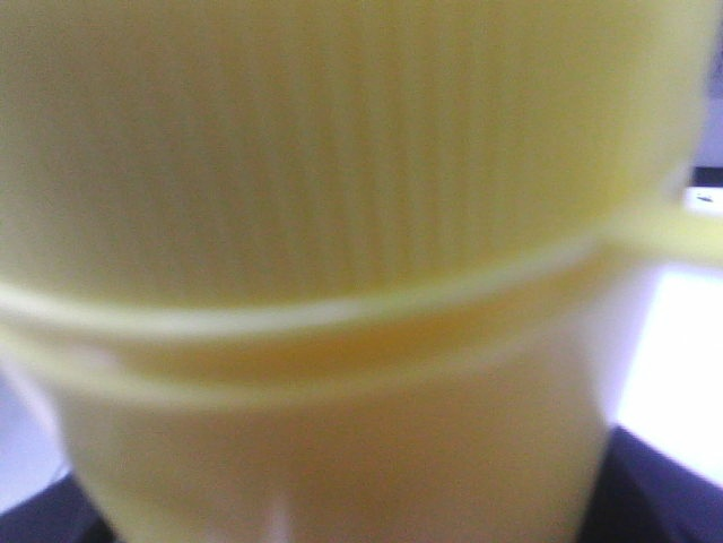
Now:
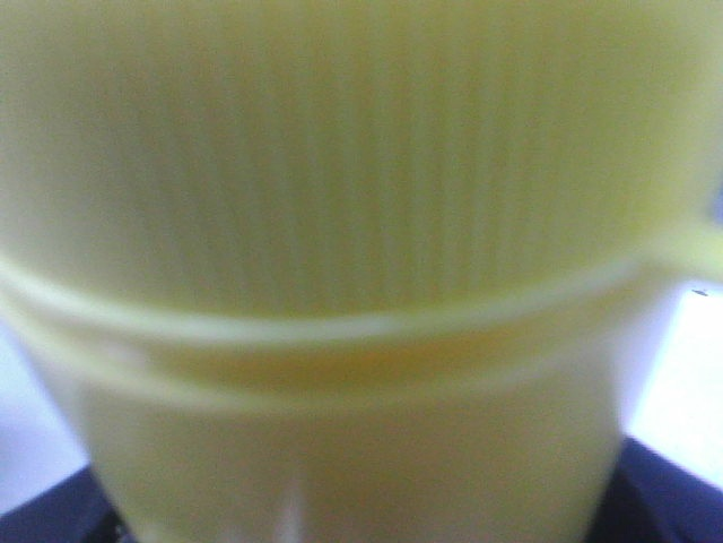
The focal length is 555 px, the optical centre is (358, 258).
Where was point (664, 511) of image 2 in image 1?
on the gripper
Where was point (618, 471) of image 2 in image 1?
on the gripper
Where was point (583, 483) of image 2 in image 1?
on the gripper
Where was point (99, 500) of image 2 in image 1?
on the gripper
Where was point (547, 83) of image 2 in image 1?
out of view
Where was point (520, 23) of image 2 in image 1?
out of view
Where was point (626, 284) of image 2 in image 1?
[611, 149]
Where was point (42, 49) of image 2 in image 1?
out of view
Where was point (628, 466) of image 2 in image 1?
on the gripper
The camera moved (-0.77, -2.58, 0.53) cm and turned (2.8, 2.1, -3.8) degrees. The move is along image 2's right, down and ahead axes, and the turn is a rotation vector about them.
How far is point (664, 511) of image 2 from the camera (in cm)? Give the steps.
In image 1: it moves with the camera, so can't triangulate
Depth by eye ~ 6.6 cm
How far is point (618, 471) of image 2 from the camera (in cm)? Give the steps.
In image 1: it moves with the camera, so can't triangulate
Depth by eye ~ 7.5 cm
